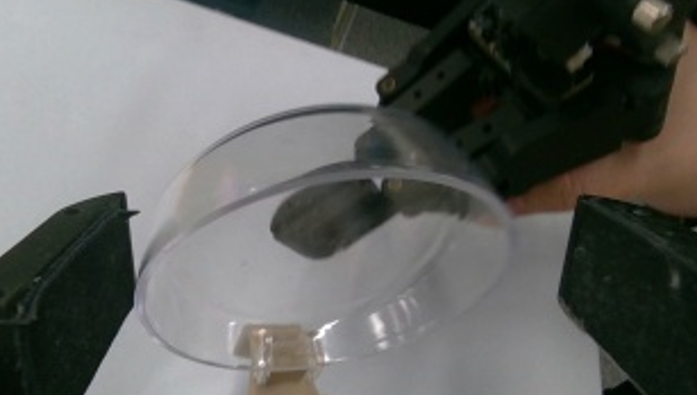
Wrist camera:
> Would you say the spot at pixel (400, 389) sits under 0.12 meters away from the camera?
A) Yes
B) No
B
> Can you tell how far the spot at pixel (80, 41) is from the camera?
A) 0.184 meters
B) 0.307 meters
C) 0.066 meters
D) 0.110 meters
B
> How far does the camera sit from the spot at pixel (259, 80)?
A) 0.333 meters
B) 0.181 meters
A
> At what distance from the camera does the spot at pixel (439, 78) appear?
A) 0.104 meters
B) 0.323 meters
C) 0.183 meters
C
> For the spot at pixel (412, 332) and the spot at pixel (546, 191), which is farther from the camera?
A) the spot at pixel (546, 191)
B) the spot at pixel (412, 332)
A
